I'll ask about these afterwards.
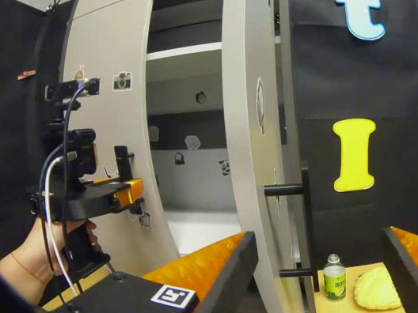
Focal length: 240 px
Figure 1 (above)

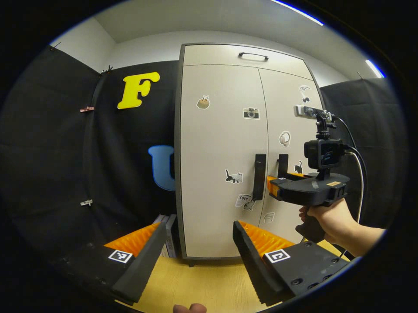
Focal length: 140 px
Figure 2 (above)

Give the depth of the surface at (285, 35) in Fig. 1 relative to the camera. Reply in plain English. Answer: Judging by eye, the surface at (285, 35) in Fig. 1 is 11.3 inches from the camera.
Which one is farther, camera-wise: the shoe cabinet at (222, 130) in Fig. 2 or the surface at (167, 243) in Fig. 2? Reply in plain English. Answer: Between the surface at (167, 243) in Fig. 2 and the shoe cabinet at (222, 130) in Fig. 2, the one that lies farther from the camera is the surface at (167, 243) in Fig. 2.
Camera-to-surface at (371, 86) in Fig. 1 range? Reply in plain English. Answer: The depth of the surface at (371, 86) in Fig. 1 is 22.8 inches.
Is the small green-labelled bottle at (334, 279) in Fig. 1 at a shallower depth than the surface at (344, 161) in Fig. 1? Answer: Yes
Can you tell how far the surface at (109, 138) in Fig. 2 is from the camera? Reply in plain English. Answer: The surface at (109, 138) in Fig. 2 is at a depth of 27.7 inches.
